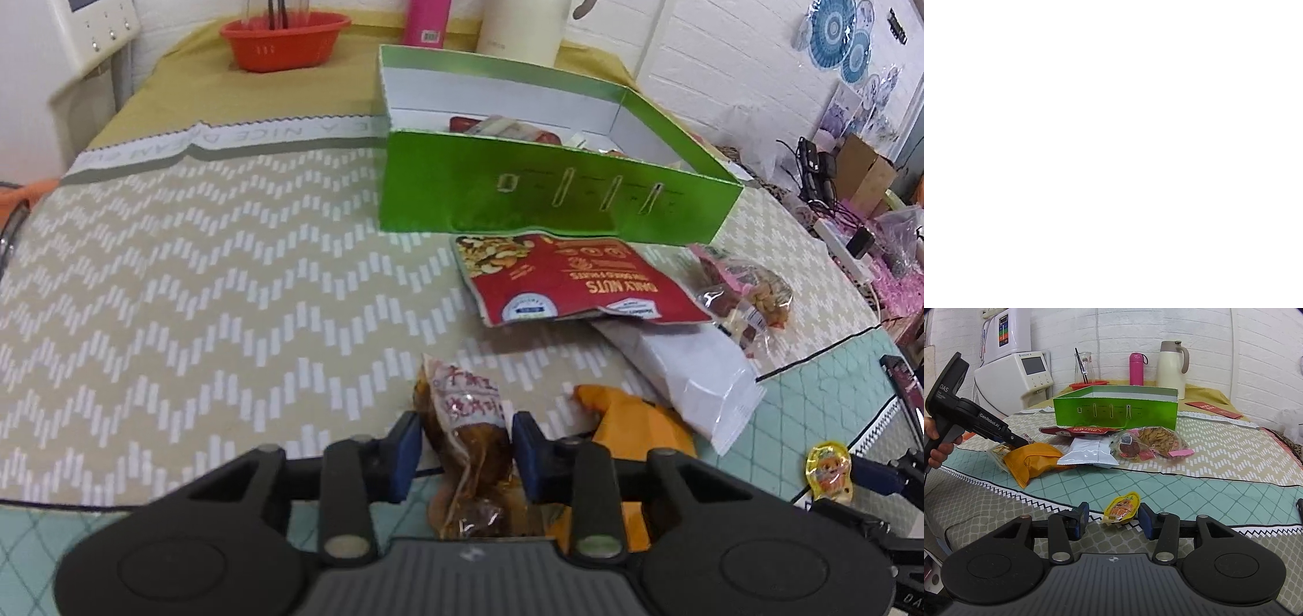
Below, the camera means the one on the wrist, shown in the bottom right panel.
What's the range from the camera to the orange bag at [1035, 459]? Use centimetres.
The distance from the camera to the orange bag at [1035, 459] is 22.1 centimetres.

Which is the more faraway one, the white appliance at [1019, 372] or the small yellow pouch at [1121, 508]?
Ranking the white appliance at [1019, 372] and the small yellow pouch at [1121, 508] by depth, the farther comes out as the white appliance.

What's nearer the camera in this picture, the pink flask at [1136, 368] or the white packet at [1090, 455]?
Of the white packet at [1090, 455] and the pink flask at [1136, 368], the one nearer the lens is the white packet.

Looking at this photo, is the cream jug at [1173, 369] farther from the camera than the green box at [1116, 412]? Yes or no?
Yes.

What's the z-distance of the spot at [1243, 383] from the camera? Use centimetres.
The spot at [1243, 383] lies at roughly 63.1 centimetres from the camera.

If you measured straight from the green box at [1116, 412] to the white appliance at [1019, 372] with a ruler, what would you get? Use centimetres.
The estimated distance from the white appliance at [1019, 372] to the green box at [1116, 412] is 63.7 centimetres.

